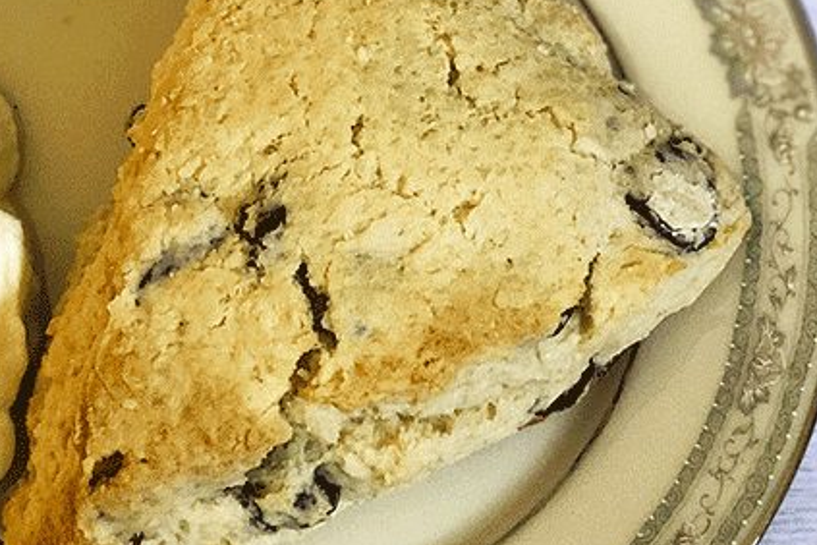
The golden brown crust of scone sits 35.0 centimetres from the camera.
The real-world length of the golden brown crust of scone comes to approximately 10.1 centimetres.
